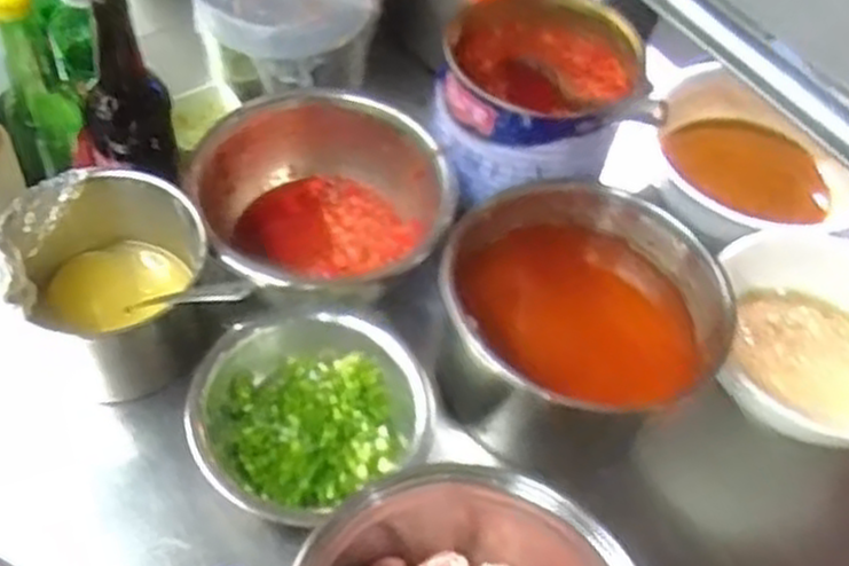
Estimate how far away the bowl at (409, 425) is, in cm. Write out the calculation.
Edges: (184, 419), (435, 419)
Real size ≈ 18.6 cm
Apparent size = 435 − 184 = 251 px
Focal length ≈ 890 px
Depth = focal length × real size ÷ apparent size = 890 × 18.6 ÷ 251 = 66.0 cm
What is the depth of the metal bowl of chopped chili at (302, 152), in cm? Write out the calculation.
Edges: (184, 188), (457, 188)
Real size ≈ 23.0 cm
Apparent size = 457 − 184 = 273 px
Depth = focal length × real size ÷ apparent size = 890 × 23.0 ÷ 273 = 75.0 cm
